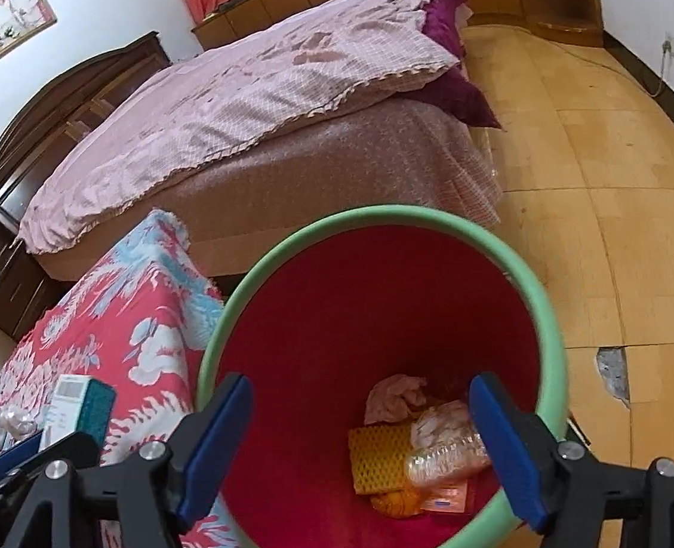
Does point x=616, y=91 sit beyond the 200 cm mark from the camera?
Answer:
No
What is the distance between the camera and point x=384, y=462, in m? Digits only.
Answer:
0.34
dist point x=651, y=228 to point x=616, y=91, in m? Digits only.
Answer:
0.86
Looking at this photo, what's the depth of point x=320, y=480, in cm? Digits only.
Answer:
32
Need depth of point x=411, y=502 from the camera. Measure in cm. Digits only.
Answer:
31
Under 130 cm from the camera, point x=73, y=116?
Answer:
No
